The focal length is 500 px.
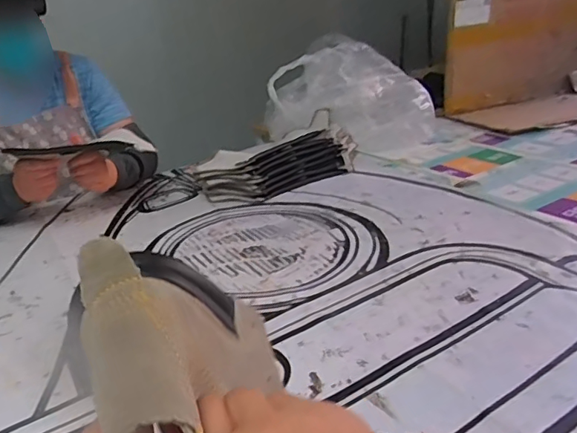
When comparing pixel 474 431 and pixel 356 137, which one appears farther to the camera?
pixel 356 137

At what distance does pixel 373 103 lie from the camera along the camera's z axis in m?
1.150

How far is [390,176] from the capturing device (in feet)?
3.341

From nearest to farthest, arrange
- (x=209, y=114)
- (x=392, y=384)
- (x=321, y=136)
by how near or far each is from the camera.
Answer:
(x=392, y=384)
(x=321, y=136)
(x=209, y=114)

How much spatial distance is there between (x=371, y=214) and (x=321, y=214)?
8.5 cm

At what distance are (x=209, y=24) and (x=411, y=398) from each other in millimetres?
1974

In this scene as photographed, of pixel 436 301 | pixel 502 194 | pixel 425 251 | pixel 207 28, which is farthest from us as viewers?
pixel 207 28

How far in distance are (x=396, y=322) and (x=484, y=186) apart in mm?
428

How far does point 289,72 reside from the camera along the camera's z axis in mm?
1116

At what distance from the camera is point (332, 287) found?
0.694m

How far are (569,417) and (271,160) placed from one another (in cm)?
67.0

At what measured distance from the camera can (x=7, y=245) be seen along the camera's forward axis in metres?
0.878

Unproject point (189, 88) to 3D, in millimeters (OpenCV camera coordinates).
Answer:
(-467, -583, 2320)

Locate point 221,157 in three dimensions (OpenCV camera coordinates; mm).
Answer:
(-139, -114, 1004)

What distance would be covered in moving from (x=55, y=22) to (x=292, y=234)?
5.982ft

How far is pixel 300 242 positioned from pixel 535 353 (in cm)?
36.6

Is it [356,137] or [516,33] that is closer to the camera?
[356,137]

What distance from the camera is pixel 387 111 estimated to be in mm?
1166

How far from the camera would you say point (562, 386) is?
50.9cm

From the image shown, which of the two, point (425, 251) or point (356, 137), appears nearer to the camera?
point (425, 251)

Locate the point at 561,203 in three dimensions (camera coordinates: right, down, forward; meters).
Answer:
(0.423, -0.015, 0.858)

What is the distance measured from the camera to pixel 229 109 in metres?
2.363

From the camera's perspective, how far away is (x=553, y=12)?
49.60 inches
